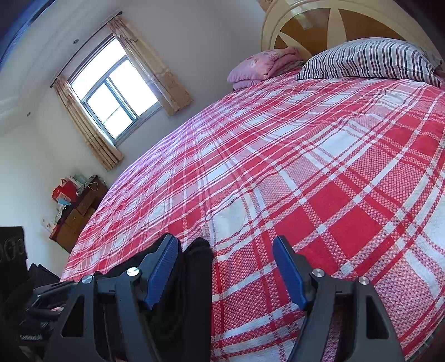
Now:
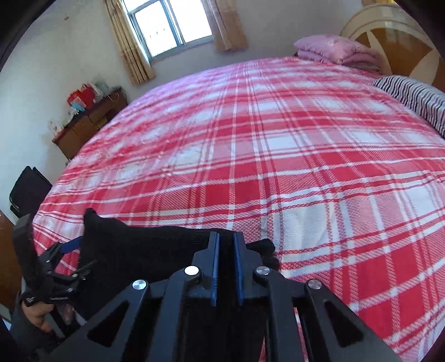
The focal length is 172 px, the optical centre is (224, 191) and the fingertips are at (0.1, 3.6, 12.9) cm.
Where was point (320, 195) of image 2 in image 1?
[237, 193]
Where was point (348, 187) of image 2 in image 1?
[259, 176]
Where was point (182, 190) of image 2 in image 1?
[154, 235]
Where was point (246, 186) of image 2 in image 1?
[193, 214]
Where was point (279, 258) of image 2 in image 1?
[214, 249]
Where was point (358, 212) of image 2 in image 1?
[269, 189]
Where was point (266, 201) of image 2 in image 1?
[205, 217]
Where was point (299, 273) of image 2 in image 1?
[230, 253]
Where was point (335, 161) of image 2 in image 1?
[253, 164]
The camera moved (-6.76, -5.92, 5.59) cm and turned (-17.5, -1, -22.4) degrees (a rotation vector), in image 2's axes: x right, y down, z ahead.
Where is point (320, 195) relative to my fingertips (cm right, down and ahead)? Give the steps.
Match in image 1: (237, 193)
Lens distortion: too large to triangulate
Depth by eye ≈ 15.9 cm
Right of the camera ≈ 10.1 cm
Down from the camera ≈ 0.3 cm
Offset = (right, down, depth) − fingertips = (10.1, 0.3, 15.9) − (0.1, 3.6, 12.9) = (10.0, -3.3, 3.0) cm
Would the fingertips close on that exact spot? no
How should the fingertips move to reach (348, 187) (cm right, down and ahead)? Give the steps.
Match in image 1: (259, 176)
Lens distortion: too large to triangulate
Depth by eye ≈ 15.0 cm
Right of the camera ≈ 13.5 cm
Down from the camera ≈ -0.5 cm
Offset = (right, down, depth) − fingertips = (13.5, -0.5, 15.0) − (0.1, 3.6, 12.9) = (13.4, -4.1, 2.1) cm
Would the fingertips close on that exact spot? no
